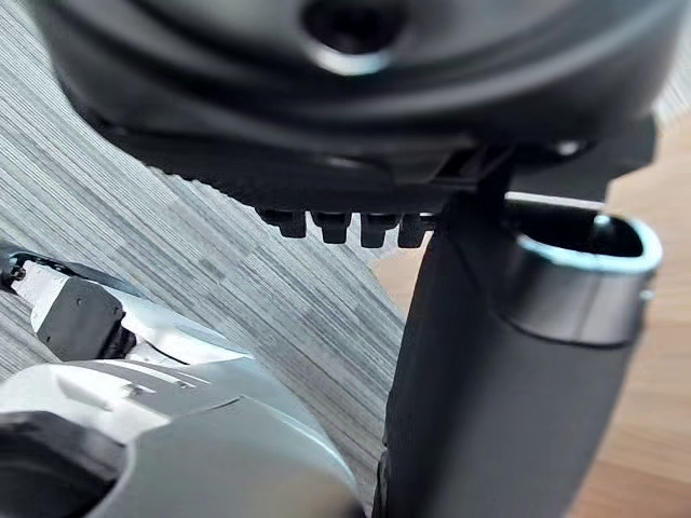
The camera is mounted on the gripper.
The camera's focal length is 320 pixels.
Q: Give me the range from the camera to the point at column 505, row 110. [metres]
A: 0.04 m.
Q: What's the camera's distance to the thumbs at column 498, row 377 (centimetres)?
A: 4 cm.
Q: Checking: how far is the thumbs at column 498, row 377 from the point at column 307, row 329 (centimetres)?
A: 60 cm.
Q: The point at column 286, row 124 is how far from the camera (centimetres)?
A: 5 cm.
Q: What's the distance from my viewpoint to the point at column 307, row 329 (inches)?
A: 25 in.
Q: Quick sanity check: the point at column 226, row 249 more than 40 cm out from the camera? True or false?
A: True.
